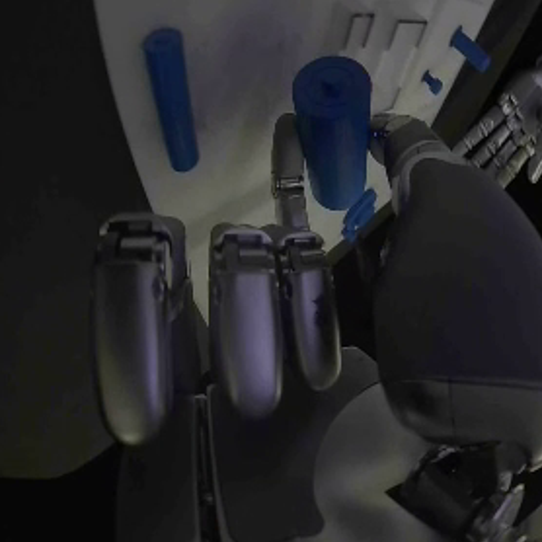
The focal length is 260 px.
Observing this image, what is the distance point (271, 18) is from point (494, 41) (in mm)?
420

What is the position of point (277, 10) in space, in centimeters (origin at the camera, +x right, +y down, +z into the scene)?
(-0.2, -8.5, 8.7)

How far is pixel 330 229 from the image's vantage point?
32.3 cm

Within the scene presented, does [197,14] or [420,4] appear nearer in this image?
[197,14]

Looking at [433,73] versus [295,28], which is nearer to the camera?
[295,28]

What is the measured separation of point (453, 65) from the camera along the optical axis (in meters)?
0.200

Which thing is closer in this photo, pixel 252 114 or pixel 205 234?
pixel 252 114

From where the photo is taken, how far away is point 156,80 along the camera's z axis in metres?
0.075

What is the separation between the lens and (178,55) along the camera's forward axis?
0.070 meters

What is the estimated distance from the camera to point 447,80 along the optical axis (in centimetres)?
22.0

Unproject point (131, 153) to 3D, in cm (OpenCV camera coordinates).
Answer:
(-6.2, -3.7, 10.3)

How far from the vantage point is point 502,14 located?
0.609 feet

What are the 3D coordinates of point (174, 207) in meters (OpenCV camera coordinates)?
(-0.053, -0.025, 0.140)

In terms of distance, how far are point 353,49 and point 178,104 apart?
9.2 cm

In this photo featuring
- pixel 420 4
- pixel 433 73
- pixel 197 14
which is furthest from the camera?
pixel 433 73

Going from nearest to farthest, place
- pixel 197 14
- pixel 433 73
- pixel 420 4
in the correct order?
pixel 197 14 → pixel 420 4 → pixel 433 73

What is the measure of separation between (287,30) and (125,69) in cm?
7.0

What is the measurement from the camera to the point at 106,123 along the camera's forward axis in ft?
0.295

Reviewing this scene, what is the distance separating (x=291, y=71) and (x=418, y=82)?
0.154 meters

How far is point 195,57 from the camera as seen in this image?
0.286 ft

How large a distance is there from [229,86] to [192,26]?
0.031 m

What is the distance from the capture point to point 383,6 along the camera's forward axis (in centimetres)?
10.8

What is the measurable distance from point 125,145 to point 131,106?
1.9 cm
